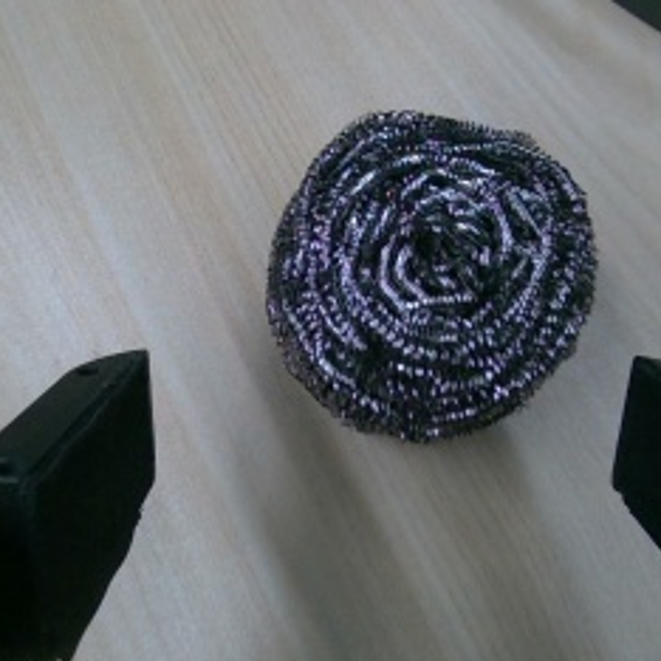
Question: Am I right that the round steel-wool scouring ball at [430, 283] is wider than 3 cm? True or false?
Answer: True.

